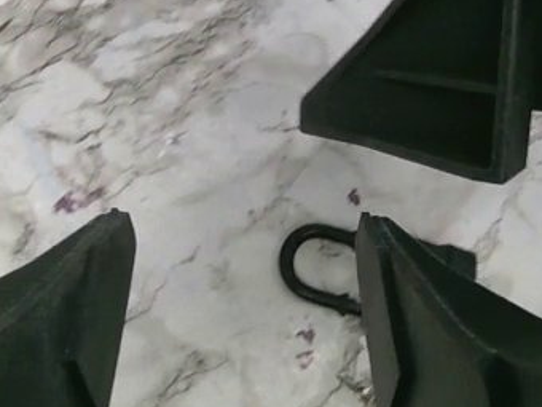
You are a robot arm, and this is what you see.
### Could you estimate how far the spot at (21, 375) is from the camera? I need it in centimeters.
8.4

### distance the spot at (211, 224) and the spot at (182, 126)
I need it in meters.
0.053

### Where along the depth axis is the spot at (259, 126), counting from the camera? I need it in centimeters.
33.7

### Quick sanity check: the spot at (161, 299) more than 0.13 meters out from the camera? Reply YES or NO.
YES

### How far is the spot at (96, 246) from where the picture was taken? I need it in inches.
4.6

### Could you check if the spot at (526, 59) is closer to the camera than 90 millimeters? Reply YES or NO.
NO

